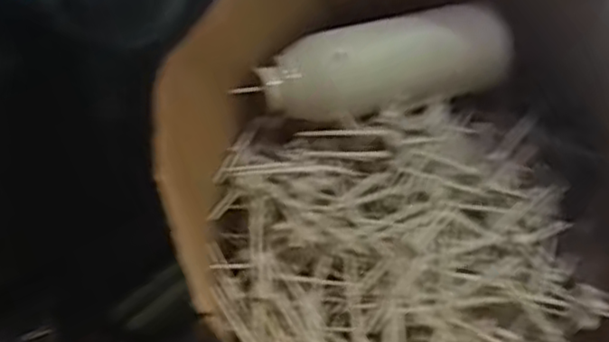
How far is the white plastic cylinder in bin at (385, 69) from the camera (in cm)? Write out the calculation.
Endpoints: (263, 90), (511, 36)
Actual size ≈ 36.0 cm
Size in the image = √((511 - 263)² + (90 - 36)²) = 254 px
Focal length ≈ 720 px
Depth = focal length · actual size / size in the image = 720 · 36.0 / 254 = 102.0 cm
